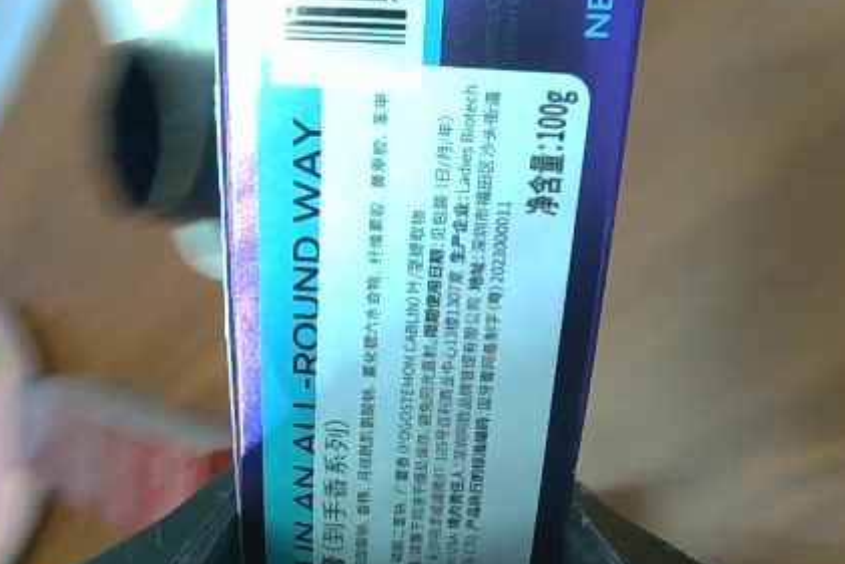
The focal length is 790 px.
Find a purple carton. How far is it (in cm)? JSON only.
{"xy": [432, 35], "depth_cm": 8.5}
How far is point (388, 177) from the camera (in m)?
0.090
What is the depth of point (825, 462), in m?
0.218
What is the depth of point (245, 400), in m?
0.100
